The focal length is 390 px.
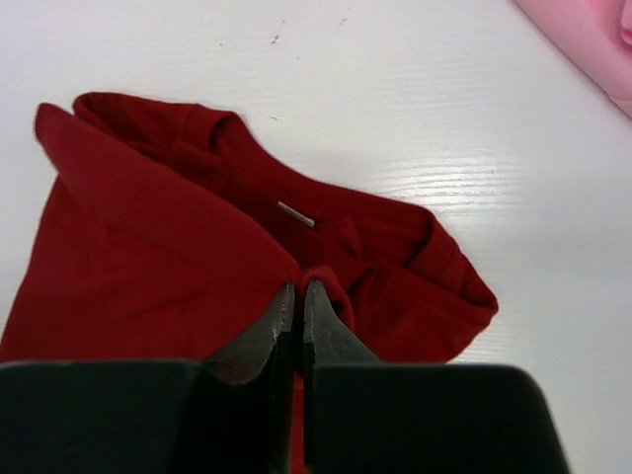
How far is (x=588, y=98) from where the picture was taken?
237 mm

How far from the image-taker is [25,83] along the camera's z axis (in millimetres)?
264

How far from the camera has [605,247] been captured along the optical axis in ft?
0.798

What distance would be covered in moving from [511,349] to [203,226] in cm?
20.9

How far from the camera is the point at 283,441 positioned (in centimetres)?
7.0

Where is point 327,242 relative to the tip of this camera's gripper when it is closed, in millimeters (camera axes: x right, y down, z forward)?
(11, -18, 96)

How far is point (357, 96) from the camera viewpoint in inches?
9.75

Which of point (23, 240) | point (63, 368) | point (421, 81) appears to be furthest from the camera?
point (23, 240)

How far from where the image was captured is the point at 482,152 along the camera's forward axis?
0.802ft

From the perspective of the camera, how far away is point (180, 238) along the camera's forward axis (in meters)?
0.229

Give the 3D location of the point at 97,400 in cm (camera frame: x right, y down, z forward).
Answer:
(-1.8, 1.3, 3.2)

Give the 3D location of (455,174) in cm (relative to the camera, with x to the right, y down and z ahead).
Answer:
(8.7, -4.2, 24.7)

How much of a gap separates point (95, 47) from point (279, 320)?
0.257 meters

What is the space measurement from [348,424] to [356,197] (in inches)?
8.65

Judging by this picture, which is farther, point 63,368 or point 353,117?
point 353,117

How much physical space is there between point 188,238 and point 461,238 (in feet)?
0.555

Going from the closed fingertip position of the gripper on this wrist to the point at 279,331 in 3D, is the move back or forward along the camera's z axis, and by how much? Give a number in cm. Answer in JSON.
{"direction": "back", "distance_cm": 5.5}

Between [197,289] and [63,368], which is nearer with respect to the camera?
[63,368]

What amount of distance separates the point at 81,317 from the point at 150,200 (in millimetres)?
99

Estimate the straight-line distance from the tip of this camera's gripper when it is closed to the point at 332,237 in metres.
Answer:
0.099

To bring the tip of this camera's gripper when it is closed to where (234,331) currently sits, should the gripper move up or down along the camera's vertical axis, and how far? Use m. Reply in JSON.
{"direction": "down", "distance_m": 0.039}

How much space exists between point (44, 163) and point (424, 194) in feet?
0.849

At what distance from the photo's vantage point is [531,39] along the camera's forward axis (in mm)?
237

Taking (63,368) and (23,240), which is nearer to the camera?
(63,368)

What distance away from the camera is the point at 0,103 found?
26.6 centimetres

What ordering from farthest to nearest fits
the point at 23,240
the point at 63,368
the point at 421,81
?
the point at 23,240, the point at 421,81, the point at 63,368

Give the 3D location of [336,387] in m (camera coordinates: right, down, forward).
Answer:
(0.002, 0.012, 0.032)
